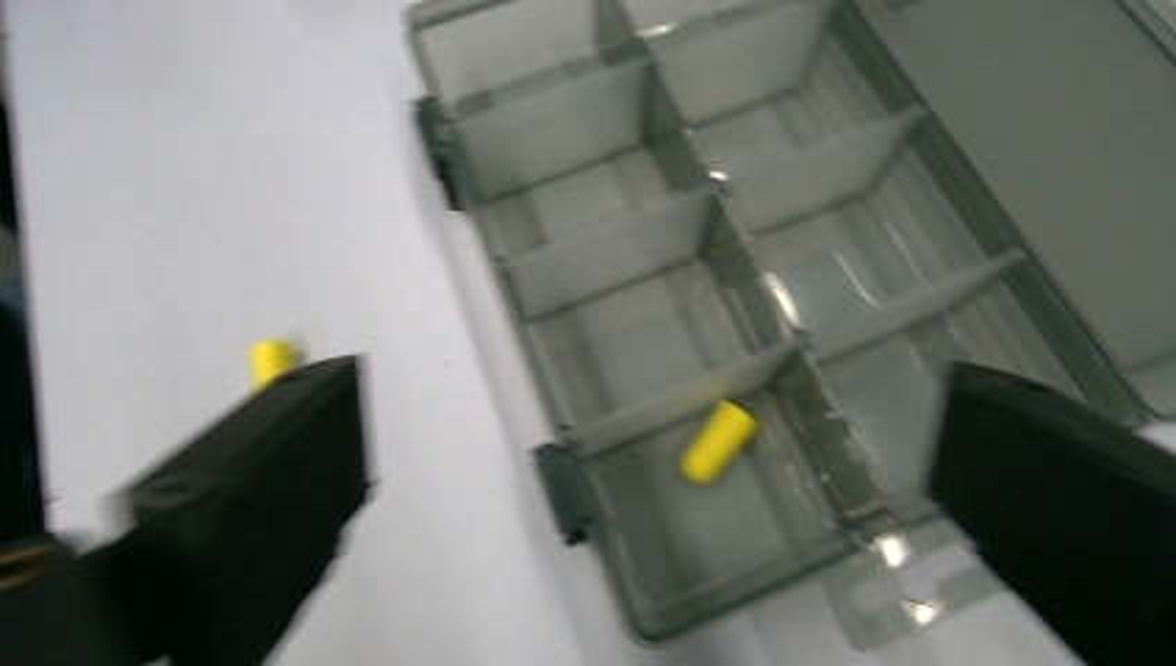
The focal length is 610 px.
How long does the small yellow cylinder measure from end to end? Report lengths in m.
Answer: 0.024
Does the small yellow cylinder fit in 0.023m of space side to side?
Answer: yes
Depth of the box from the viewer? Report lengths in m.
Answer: 0.174
